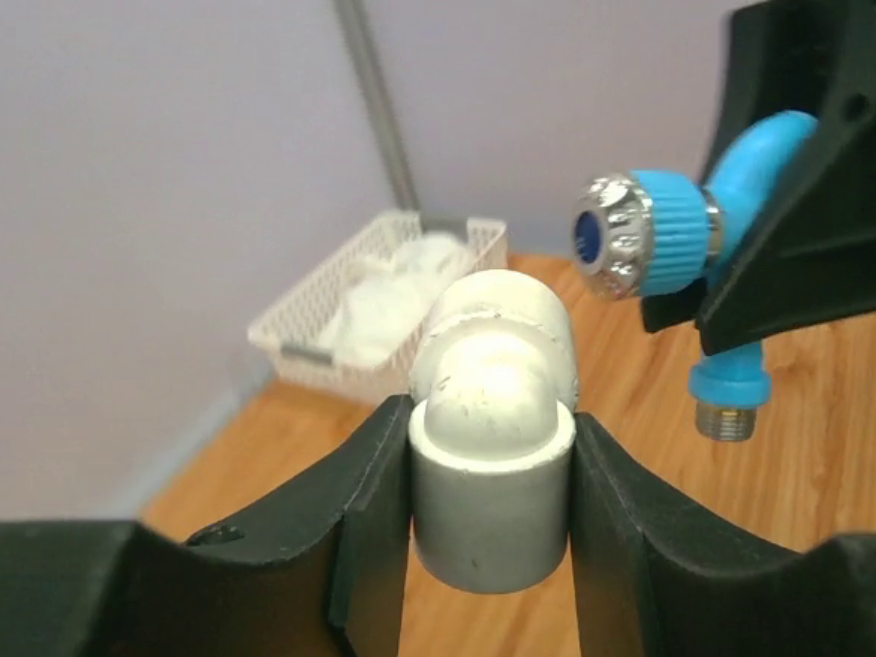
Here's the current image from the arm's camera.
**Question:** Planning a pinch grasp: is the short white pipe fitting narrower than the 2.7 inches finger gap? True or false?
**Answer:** True.

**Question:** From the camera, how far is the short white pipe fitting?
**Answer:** About 4.7 inches.

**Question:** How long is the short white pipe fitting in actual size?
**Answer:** About 2.8 inches.

